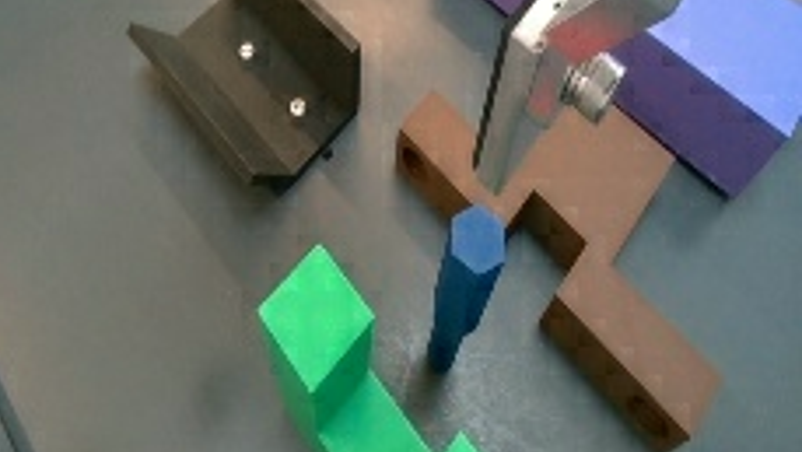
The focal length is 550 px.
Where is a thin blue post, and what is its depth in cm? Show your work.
Location: (474, 261)
Endpoints: (440, 283), (487, 295)
Span in the image = √((487 - 440)² + (295 - 283)²) = 49 px
True span ≈ 1.9 cm
Distance from the camera = focal length × true span / span in the image = 550 × 1.9 / 49 = 21.3 cm
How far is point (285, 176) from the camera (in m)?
0.320
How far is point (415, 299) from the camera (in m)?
0.300
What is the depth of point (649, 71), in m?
0.321
